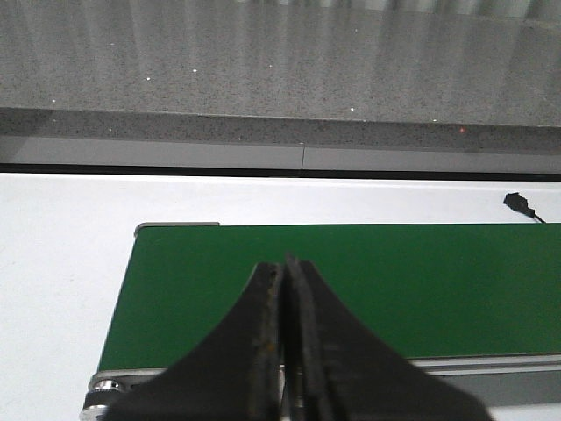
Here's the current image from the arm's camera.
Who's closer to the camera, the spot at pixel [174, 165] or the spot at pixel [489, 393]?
The spot at pixel [489, 393].

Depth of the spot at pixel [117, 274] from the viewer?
45.1 centimeters.

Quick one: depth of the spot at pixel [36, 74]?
62.2 centimeters.

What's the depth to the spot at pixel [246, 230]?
41.8 centimeters.

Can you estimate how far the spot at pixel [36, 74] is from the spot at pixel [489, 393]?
67.2 centimeters.

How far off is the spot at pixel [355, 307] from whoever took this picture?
34.9 centimeters.

